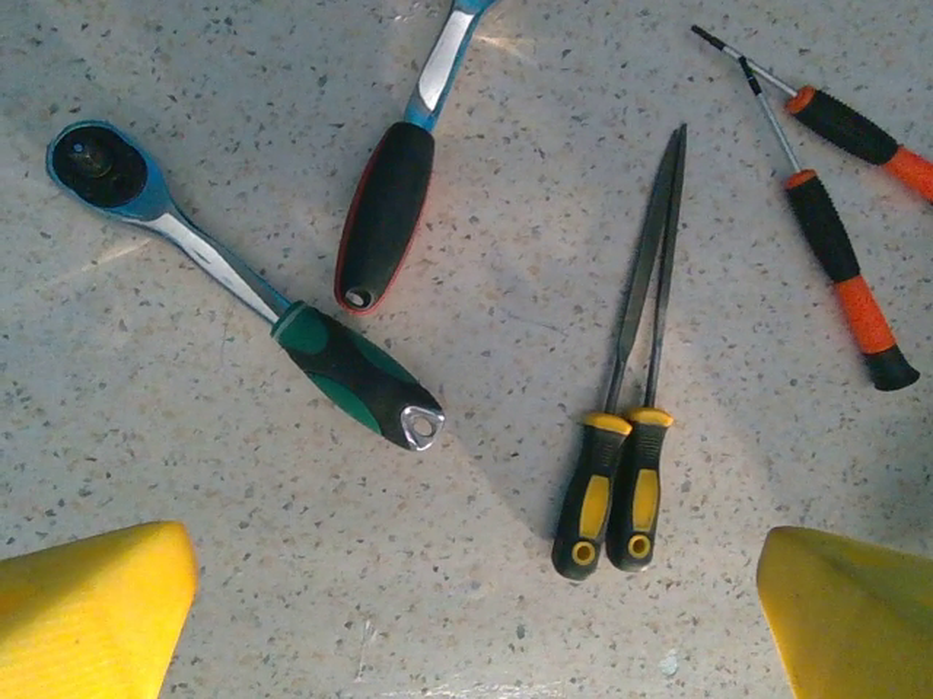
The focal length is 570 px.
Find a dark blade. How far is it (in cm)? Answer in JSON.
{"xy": [656, 217], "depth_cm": 22.0}
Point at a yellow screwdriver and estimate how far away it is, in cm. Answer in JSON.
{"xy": [598, 494], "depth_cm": 20.5}
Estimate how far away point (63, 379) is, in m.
0.189
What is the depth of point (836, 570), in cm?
7.4
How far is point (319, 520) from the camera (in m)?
0.202
